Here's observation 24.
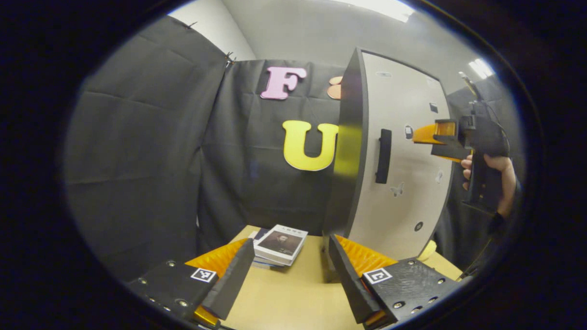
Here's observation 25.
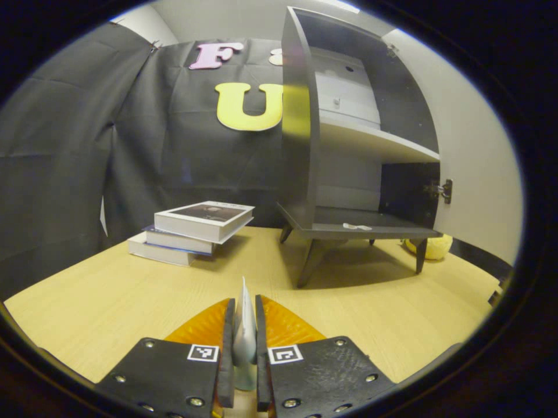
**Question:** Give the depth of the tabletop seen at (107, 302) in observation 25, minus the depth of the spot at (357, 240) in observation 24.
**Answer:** -19.9 centimetres

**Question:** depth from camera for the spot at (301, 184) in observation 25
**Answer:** Approximately 32.0 centimetres

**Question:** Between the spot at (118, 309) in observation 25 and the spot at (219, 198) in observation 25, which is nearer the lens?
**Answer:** The spot at (118, 309) in observation 25

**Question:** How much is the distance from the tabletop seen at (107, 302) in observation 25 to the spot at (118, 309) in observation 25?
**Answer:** Approximately 3.2 centimetres

